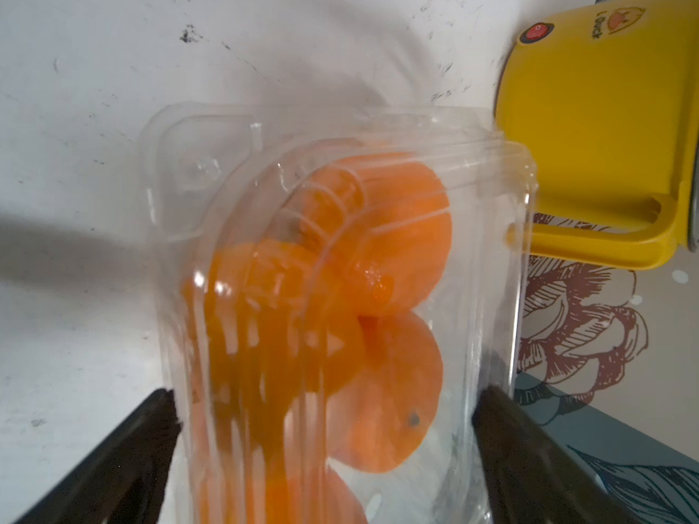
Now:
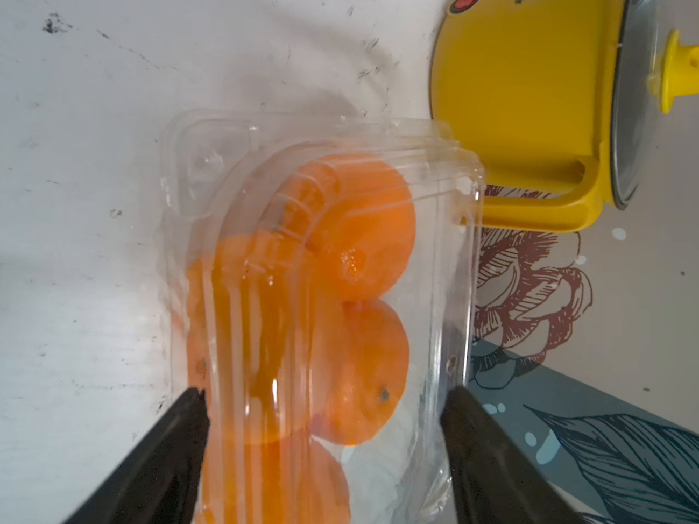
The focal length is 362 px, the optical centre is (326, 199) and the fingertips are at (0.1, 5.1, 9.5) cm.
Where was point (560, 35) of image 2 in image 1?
[642, 72]
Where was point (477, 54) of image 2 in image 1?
[548, 85]
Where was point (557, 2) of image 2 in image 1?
[638, 40]
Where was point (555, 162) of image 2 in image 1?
[627, 198]
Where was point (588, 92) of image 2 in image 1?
[671, 131]
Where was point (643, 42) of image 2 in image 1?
out of view
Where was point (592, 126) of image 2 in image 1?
[673, 164]
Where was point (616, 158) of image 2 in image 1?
[695, 199]
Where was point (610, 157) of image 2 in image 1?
[690, 198]
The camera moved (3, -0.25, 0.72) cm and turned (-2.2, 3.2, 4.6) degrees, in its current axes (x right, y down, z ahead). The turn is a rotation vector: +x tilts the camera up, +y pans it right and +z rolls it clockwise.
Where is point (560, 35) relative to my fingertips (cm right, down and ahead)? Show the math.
Same point in image 1: (642, 72)
Lens distortion: small
Corrected for the turn = (642, 72) rotated by (2.2, -3.2, -4.6) degrees = (601, 39)
Disparity in x = 601 - 560 = 41 px
Pixels from centre = 601 - 326 = 275 px
Depth = (focal length × move right - pixels from centre × move ahead) / disparity = (362 × 3 - 275 × 0.72) / 41 = (1086 - 198) / 41 = 888 / 41 = 21.7 cm
Right of the camera ≈ 14.0 cm
Down from the camera ≈ -9.2 cm
Offset = (right, down, depth) - fingertips = (14.0, -9.2, 21.7) - (0.1, 5.1, 9.5) = (13.9, -14.3, 12.2) cm
Between the fingers? no
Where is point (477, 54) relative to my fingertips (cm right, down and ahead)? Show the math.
Same point in image 1: (548, 85)
Lens distortion: small
Corrected for the turn = (548, 85) rotated by (2.2, -3.2, -4.6) degrees = (514, 57)
Disparity in x = 514 - 477 = 37 px
Pixels from centre = 514 - 326 = 188 px
Depth = (focal length × move right - pixels from centre × move ahead) / disparity = (362 × 3 - 188 × 0.72) / 37 = (1086 - 135.36) / 37 = 950.64 / 37 = 25.7 cm
Right of the camera ≈ 10.7 cm
Down from the camera ≈ -9.6 cm
Offset = (right, down, depth) - fingertips = (10.7, -9.6, 25.7) - (0.1, 5.1, 9.5) = (10.6, -14.7, 16.2) cm
Between the fingers? no
